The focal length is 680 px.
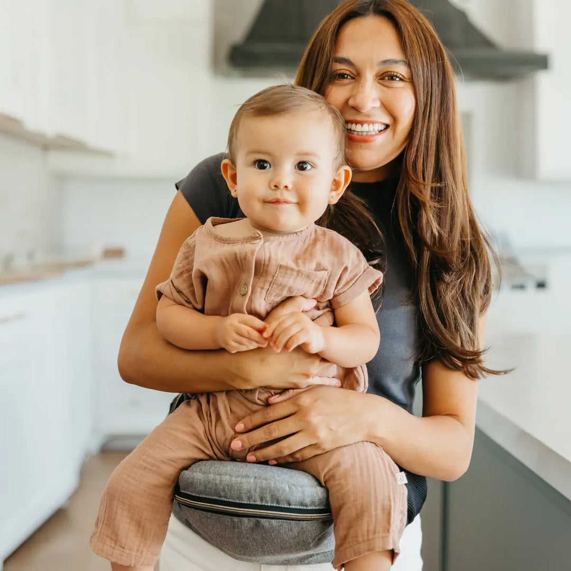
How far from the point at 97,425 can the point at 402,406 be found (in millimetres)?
2701

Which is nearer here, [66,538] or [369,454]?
[369,454]

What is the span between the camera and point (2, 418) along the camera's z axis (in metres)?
2.24

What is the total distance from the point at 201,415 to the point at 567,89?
3871 mm

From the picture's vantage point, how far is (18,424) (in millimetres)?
2369

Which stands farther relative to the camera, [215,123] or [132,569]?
[215,123]

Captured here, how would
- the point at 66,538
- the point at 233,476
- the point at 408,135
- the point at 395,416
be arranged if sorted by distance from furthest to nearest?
the point at 66,538 → the point at 408,135 → the point at 395,416 → the point at 233,476

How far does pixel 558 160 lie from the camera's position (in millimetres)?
4121

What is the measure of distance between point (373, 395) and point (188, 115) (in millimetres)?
3198

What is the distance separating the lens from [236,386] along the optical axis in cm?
94

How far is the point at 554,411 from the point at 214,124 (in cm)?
350

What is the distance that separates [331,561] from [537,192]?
395 cm

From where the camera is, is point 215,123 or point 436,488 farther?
point 215,123

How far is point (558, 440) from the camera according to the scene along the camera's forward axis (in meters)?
0.98

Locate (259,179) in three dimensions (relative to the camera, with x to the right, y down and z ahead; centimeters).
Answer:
(-3, -14, 93)

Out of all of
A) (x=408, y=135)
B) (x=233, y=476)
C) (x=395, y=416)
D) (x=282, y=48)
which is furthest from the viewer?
(x=282, y=48)

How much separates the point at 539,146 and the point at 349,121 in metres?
3.34

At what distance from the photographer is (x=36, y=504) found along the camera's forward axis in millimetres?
2523

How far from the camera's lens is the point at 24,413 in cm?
242

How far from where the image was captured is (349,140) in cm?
115

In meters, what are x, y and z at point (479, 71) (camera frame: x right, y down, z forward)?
(1.14, -1.26, 3.99)

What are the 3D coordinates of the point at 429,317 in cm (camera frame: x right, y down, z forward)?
(25, 5, 117)

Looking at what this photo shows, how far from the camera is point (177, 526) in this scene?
1127mm
